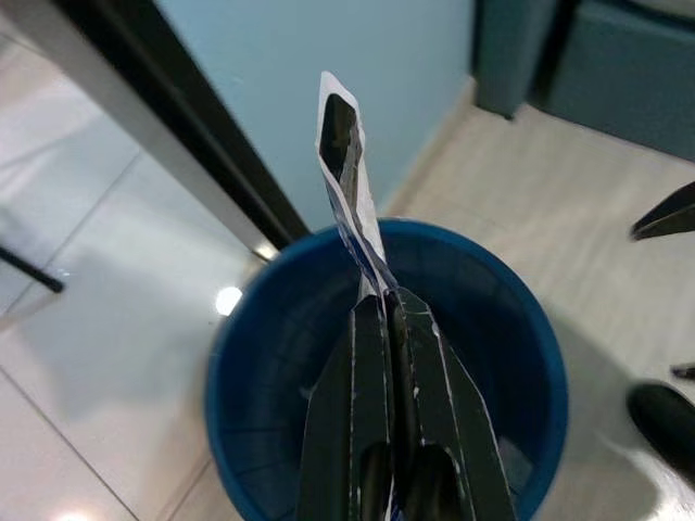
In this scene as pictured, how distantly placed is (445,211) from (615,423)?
1.295ft

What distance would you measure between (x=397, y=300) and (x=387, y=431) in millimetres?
29

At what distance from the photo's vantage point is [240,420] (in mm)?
412

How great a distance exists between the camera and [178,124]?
33.6cm

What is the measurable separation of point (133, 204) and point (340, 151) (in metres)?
0.90

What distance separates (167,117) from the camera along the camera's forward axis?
332mm

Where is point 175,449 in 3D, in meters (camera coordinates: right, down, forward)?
(-0.276, 0.299, 0.691)

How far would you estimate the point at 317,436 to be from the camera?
0.07 m

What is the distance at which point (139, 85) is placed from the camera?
0.30 meters

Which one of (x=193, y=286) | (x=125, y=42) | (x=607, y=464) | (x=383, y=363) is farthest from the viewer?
(x=193, y=286)

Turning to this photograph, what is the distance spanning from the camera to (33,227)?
913mm

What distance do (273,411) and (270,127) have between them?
0.30 meters

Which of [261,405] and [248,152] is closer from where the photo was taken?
[248,152]

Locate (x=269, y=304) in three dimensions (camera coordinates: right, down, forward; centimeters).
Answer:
(-8.3, 4.6, 45.5)

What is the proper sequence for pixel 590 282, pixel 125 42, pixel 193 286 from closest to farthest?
pixel 125 42, pixel 590 282, pixel 193 286

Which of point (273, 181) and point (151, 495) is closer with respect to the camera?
point (273, 181)

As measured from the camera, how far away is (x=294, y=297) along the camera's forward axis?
484mm

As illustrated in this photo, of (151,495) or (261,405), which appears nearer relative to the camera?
(261,405)

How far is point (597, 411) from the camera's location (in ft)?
1.94

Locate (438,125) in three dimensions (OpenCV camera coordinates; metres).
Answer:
(0.145, -0.224, 0.730)

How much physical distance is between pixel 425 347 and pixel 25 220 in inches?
43.40

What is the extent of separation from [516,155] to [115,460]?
2.757ft

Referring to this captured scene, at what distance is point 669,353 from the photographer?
0.60 metres
